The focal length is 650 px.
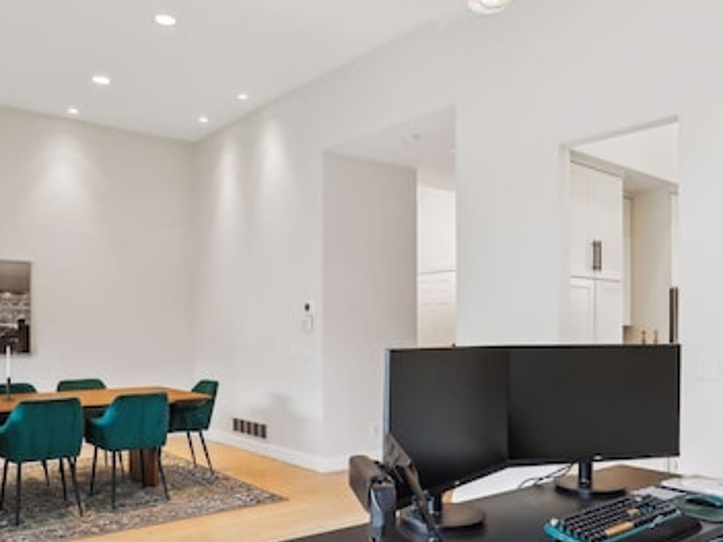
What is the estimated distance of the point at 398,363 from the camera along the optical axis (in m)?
1.59

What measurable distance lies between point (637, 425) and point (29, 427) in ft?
12.6

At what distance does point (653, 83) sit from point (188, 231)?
582 centimetres

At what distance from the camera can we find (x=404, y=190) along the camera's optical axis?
21.6ft

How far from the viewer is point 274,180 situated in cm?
660

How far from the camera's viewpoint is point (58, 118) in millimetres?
7226

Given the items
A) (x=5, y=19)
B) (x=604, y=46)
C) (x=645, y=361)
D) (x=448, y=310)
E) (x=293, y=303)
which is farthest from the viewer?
(x=448, y=310)

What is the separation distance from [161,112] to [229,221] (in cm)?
129

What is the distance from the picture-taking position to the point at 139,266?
7633mm

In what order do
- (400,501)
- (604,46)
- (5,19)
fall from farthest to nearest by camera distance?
1. (5,19)
2. (604,46)
3. (400,501)

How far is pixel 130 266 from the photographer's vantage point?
758 cm

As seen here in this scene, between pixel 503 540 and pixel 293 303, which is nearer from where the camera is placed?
pixel 503 540

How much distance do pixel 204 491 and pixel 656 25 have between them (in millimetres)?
4459

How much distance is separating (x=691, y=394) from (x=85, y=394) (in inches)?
180

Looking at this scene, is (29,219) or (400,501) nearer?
(400,501)

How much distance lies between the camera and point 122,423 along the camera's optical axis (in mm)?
4661

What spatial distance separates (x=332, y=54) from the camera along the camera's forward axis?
18.1 ft

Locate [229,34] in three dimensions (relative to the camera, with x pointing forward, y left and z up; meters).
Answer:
(5.19, 1.00, 1.79)

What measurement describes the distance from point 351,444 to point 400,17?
12.0ft

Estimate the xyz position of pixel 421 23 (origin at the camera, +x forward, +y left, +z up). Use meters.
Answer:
(4.97, -0.45, 1.81)

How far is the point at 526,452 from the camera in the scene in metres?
1.91

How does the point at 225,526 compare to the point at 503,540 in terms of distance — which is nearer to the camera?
the point at 503,540

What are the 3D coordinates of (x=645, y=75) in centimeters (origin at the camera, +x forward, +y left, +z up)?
(355, -154, 105)
